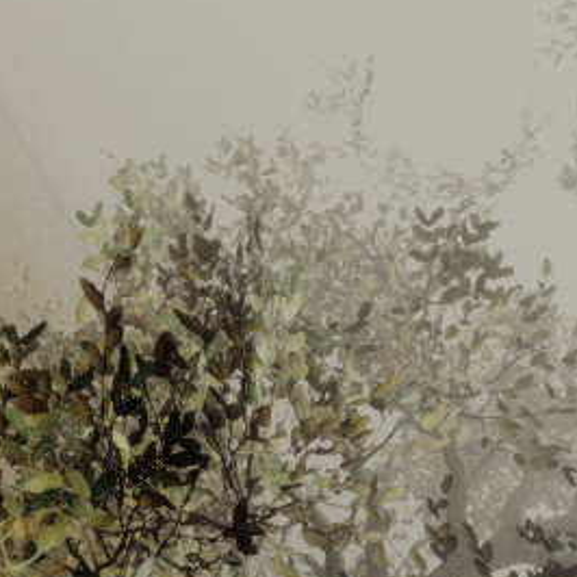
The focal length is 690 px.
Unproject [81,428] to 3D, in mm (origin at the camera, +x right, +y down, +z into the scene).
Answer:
(-1618, 1088, 5212)

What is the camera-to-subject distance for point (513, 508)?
30.9 feet

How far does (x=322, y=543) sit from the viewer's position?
4013 mm

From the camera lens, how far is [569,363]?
5.82 meters

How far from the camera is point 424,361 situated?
991 centimetres

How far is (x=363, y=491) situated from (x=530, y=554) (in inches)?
201

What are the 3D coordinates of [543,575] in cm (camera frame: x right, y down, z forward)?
(177, 204, 496)

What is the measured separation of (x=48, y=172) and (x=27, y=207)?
14.8 metres

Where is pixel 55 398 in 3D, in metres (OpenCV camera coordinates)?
(-1.28, 0.60, 3.67)

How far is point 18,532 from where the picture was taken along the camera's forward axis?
3.67 metres

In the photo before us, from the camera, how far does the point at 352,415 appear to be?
15.1ft

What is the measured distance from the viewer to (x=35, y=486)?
342 cm

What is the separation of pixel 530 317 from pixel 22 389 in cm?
430

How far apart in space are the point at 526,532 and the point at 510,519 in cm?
448

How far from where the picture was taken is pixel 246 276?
5.35 m

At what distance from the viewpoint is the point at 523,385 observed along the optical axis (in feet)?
19.3
